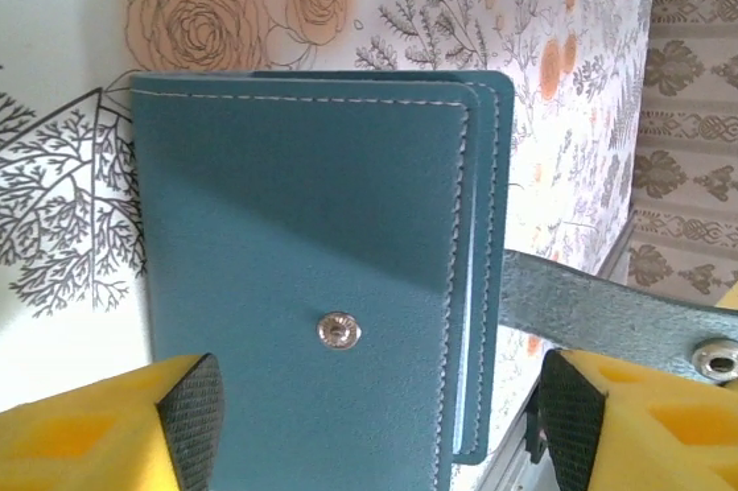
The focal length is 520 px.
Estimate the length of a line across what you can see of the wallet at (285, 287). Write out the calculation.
True size: about 7.9 cm
Endpoints: (148, 287), (498, 287)
Apparent size = 498 - 148 = 350 px
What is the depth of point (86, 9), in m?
0.099
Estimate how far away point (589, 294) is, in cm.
10.8
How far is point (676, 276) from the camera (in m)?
0.718
